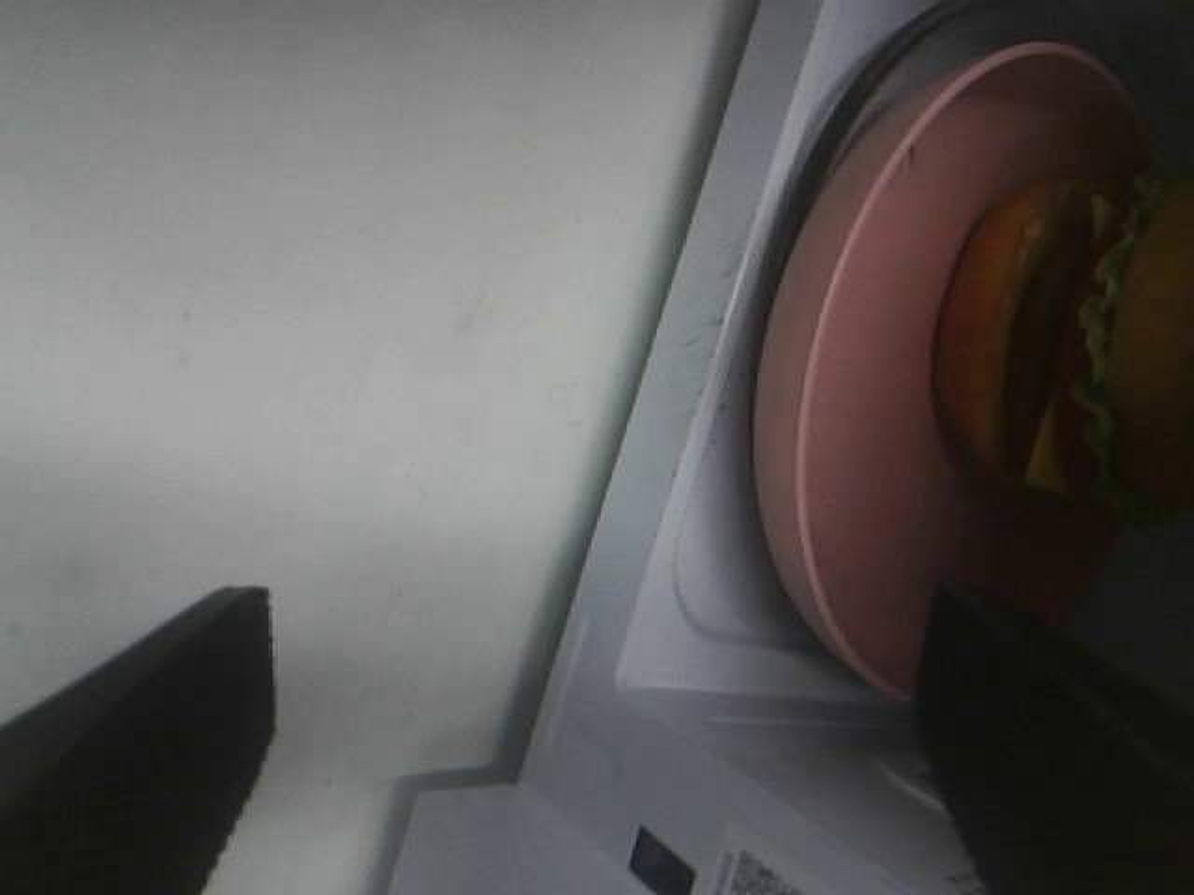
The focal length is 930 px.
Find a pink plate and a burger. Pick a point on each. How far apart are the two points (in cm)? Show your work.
Pink plate: pixel (847, 334), depth ~ 31.3 cm
Burger: pixel (1064, 349), depth ~ 30.2 cm
Offset across the image ~ 6.6 cm
Depth offset = 31.3 - 30.2 = 1.1 cm
Straight-line distance = sqrt(offset across the image**2 + depth offset**2) = sqrt(6.6**2 + 1.1**2) = 6.7 cm
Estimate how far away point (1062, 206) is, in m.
0.312
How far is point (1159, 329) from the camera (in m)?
0.273
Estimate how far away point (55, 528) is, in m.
0.219
